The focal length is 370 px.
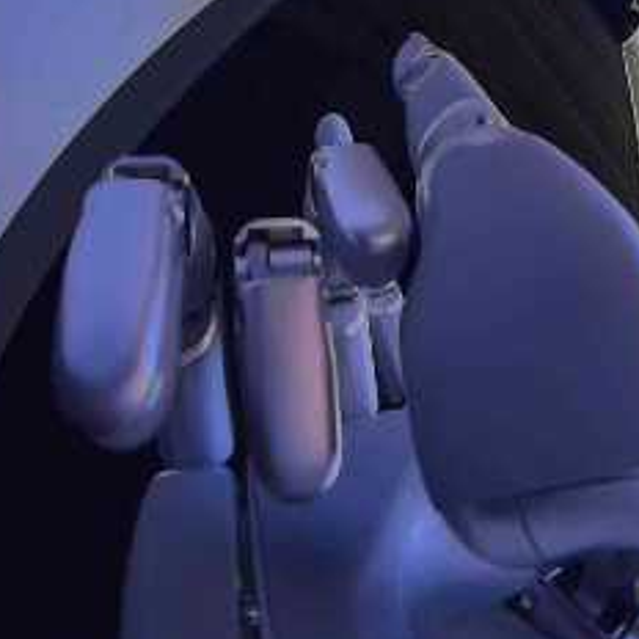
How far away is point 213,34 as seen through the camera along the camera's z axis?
0.32m

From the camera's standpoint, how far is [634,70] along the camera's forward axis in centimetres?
182.6

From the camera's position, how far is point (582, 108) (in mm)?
1403

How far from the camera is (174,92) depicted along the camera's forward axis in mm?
327
